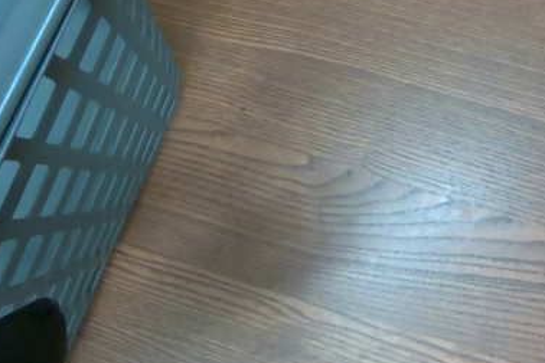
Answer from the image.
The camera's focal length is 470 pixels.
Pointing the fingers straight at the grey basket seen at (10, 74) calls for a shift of 3.7 inches left and 1.2 inches up.
